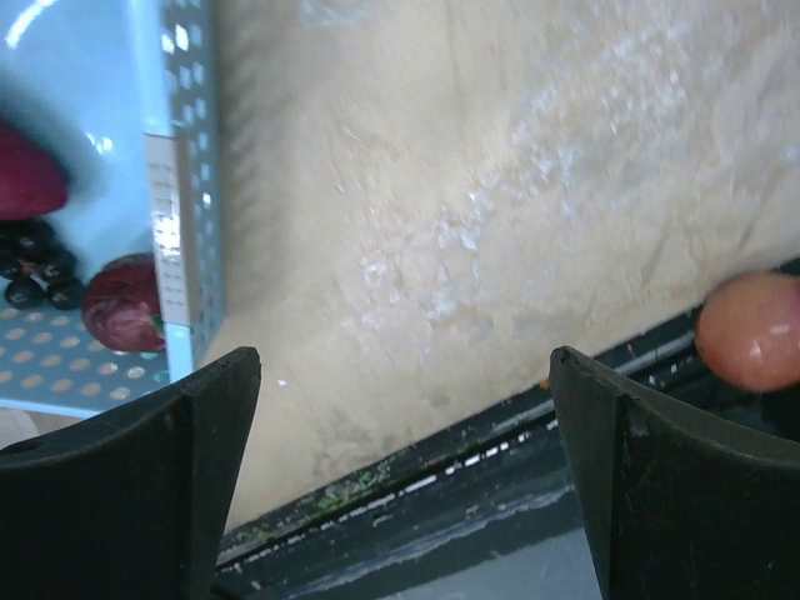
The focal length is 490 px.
The axial distance from the jaws to the blue basket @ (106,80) is 150 millimetres.
